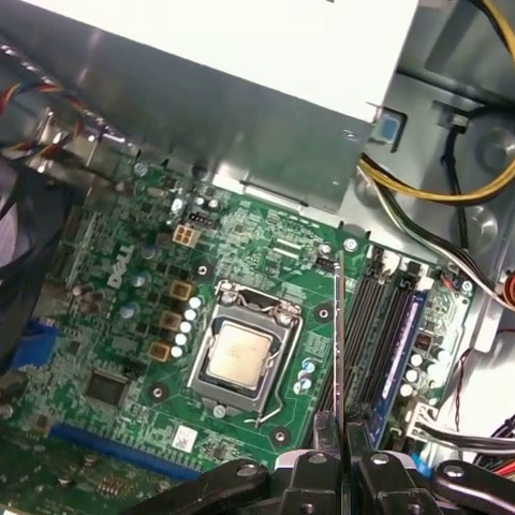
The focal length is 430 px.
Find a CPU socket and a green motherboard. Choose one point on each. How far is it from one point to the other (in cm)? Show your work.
CPU socket: pixel (254, 326), depth ≈ 24.3 cm
Green motherboard: pixel (188, 297), depth ≈ 24.7 cm
Difference across the image ≈ 4.3 cm
Depth difference = 24.7 - 24.3 = 0.4 cm
Distance = √(difference across the image² + depth difference²) = √(4.3² + 0.4²) = 4.3 cm
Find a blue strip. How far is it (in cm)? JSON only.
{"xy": [63, 431], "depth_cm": 23.5}
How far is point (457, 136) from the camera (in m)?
0.27
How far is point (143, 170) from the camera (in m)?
0.25
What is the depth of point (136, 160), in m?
0.25
